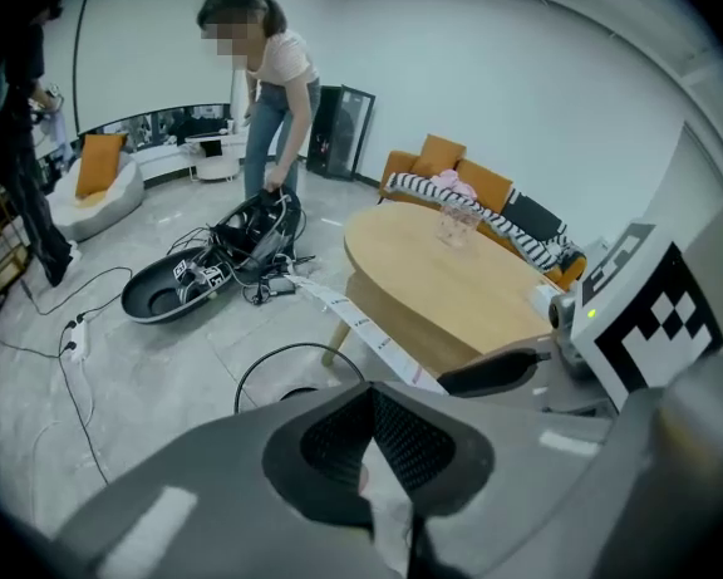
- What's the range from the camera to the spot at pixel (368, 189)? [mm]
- 2124 mm.
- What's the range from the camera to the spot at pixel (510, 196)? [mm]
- 1338 mm.
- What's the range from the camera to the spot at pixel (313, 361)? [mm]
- 608 mm.
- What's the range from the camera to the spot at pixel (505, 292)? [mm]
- 334 mm.
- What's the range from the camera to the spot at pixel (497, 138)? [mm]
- 1199 mm.
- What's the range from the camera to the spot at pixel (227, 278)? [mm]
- 626 mm.
